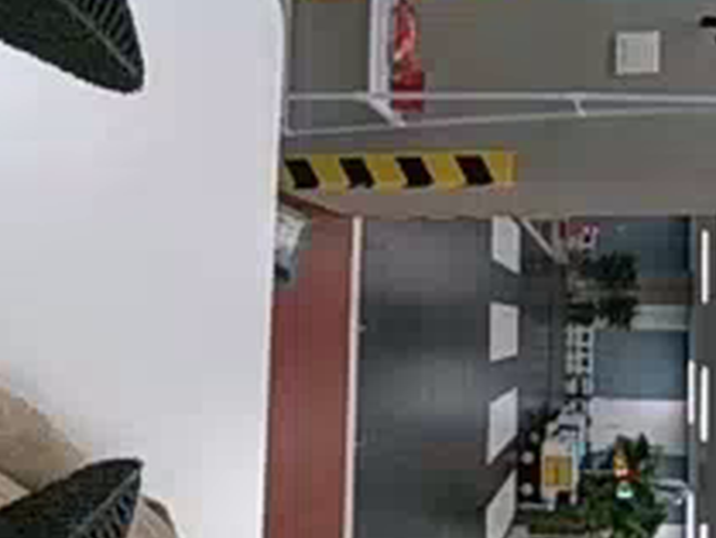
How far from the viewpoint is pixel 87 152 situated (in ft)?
1.52

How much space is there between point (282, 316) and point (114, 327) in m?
2.21

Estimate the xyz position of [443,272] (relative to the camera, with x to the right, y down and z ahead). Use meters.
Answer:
(0.592, 0.023, 5.042)

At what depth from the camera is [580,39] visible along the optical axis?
2.16 metres

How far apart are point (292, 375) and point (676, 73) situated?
1668mm

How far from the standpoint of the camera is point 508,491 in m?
7.99

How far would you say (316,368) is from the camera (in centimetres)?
299.1

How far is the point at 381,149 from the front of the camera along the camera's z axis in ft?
7.67

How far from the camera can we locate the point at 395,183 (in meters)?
2.35

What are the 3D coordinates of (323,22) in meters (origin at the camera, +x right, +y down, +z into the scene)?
(-0.106, -0.804, 2.444)

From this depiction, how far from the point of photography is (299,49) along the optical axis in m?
2.47

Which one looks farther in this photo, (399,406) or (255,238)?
(399,406)

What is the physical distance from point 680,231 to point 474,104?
1212.9cm

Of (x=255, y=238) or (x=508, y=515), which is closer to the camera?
(x=255, y=238)

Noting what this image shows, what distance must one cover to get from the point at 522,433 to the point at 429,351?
490.2 centimetres

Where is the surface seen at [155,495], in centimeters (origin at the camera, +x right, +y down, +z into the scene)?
(-13.8, 15.6, 52.5)

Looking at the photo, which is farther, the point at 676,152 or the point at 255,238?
the point at 676,152

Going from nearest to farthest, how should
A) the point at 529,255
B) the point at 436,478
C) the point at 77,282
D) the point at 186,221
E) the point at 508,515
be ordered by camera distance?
the point at 77,282
the point at 186,221
the point at 436,478
the point at 508,515
the point at 529,255

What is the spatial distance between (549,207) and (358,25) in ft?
3.12

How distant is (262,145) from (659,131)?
1710mm

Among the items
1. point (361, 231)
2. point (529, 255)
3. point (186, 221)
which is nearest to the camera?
point (186, 221)

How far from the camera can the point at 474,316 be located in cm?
599.9

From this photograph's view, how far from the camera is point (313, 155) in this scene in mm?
2406
